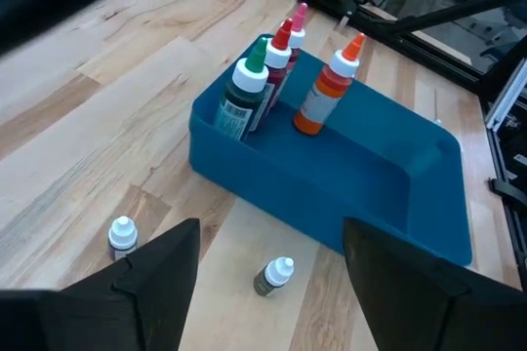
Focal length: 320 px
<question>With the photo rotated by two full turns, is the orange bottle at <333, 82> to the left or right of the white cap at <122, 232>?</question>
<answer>Right</answer>
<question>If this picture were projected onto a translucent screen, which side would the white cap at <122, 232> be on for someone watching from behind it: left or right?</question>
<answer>Right</answer>
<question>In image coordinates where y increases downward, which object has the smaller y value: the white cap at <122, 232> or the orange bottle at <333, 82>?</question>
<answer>The orange bottle</answer>
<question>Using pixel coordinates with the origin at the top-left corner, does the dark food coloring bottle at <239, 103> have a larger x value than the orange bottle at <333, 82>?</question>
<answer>No</answer>
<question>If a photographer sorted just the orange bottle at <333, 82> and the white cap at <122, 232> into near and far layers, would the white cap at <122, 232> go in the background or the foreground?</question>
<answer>The foreground</answer>
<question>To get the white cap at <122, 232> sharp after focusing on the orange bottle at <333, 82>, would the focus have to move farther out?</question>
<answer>No</answer>
